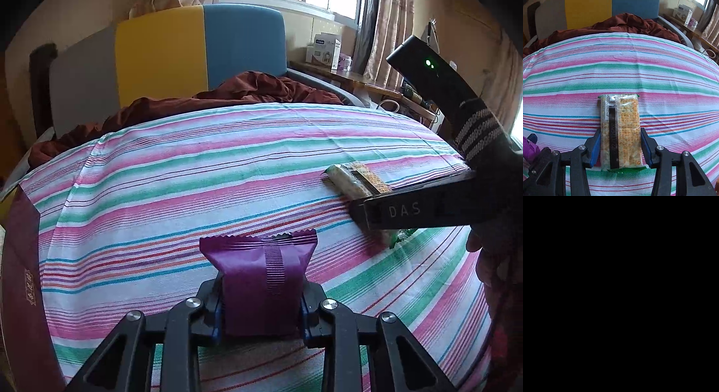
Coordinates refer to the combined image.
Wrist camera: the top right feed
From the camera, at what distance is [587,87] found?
0.482 feet

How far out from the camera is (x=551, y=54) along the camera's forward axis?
0.195 metres

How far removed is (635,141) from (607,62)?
0.152 metres

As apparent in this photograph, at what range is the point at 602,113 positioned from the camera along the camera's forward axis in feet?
0.374

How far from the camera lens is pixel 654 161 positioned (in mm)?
60

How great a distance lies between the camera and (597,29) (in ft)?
0.823

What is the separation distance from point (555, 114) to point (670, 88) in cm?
20.9

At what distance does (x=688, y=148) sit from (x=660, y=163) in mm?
103

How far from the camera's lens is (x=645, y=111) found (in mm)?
134

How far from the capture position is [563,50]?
0.657 ft

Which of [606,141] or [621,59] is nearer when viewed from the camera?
[606,141]

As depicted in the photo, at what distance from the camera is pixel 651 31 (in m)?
0.376

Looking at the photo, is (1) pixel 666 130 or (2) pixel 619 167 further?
(1) pixel 666 130

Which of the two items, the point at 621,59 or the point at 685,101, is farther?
the point at 621,59

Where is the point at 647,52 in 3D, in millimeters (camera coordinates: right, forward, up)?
(64, 201, 113)

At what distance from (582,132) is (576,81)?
9.1 centimetres

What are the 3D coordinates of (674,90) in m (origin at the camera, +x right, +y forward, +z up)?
(0.103, 0.156, 0.016)
